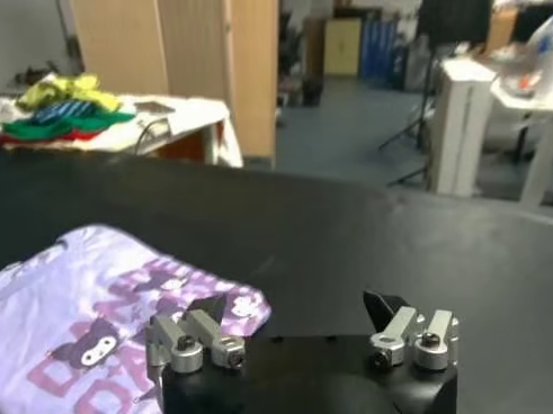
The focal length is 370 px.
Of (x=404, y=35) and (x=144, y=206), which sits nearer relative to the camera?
(x=144, y=206)

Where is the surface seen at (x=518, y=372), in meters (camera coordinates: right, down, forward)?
(0.196, 0.134, 0.294)

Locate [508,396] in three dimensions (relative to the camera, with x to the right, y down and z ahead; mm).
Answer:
(176, 144, 275)

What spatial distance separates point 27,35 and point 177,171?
12.520 ft

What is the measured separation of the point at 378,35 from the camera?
6667mm

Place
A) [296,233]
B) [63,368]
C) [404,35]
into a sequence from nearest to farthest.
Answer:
[63,368] → [296,233] → [404,35]

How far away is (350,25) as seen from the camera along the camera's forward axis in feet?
22.570

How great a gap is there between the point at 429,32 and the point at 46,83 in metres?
1.813

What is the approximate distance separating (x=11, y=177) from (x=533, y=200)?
158.5 cm

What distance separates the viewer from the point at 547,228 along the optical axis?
483mm

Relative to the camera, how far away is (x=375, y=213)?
1.758 ft

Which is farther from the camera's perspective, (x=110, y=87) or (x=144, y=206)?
(x=110, y=87)

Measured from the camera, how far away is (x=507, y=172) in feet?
9.196

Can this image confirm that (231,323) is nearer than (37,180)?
Yes

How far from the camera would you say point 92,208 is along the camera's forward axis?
0.581m

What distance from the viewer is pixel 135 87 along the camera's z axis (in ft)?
7.900

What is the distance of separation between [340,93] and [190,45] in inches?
146.37

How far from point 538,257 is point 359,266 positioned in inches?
8.36

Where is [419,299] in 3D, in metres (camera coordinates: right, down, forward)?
(0.146, 0.095, 0.374)

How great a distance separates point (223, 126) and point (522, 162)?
2.689 m

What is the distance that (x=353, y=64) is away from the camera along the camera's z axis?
23.425 feet

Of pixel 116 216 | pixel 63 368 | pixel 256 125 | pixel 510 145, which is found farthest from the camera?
pixel 510 145

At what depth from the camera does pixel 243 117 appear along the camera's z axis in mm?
2591
